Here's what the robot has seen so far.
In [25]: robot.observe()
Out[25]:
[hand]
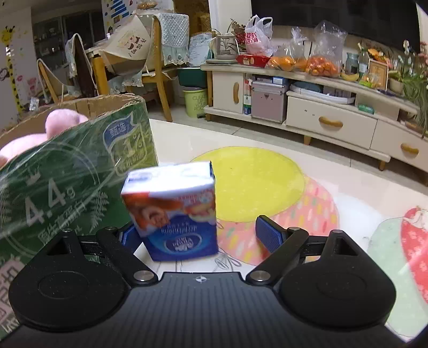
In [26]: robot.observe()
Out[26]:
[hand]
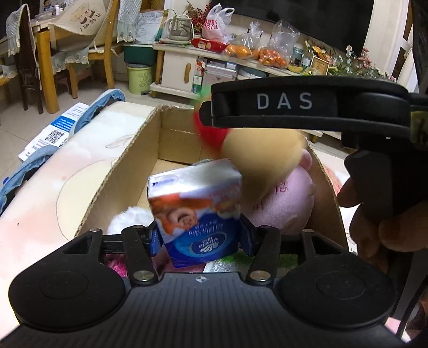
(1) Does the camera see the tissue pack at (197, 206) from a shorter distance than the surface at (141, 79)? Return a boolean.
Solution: True
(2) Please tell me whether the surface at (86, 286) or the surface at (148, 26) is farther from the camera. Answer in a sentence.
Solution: Of the two, the surface at (86, 286) and the surface at (148, 26), the farther is the surface at (148, 26).
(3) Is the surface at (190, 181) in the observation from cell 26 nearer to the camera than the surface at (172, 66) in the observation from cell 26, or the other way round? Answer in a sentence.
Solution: Comparing the surface at (172, 66) in the observation from cell 26 and the surface at (190, 181) in the observation from cell 26, the smaller distance from the camera belongs to the surface at (190, 181) in the observation from cell 26.
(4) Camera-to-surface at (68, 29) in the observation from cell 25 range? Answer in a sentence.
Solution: In camera coordinates, the surface at (68, 29) in the observation from cell 25 has a depth of 232.5 centimeters.
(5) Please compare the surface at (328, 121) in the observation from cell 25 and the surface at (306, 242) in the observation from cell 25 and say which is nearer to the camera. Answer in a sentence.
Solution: Of the surface at (328, 121) in the observation from cell 25 and the surface at (306, 242) in the observation from cell 25, the camera is closer to the surface at (306, 242) in the observation from cell 25.
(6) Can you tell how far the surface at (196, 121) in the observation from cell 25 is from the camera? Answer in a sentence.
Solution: Along the camera's viewing axis, the surface at (196, 121) in the observation from cell 25 is 146.0 centimeters out.
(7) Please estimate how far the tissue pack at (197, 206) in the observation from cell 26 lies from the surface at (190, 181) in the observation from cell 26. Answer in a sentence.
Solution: As the crow flies, the tissue pack at (197, 206) in the observation from cell 26 to the surface at (190, 181) in the observation from cell 26 is 1.4 centimeters.
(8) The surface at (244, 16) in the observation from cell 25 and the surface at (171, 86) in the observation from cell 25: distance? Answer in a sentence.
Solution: From the surface at (244, 16) in the observation from cell 25 to the surface at (171, 86) in the observation from cell 25 it is 87.2 centimeters.
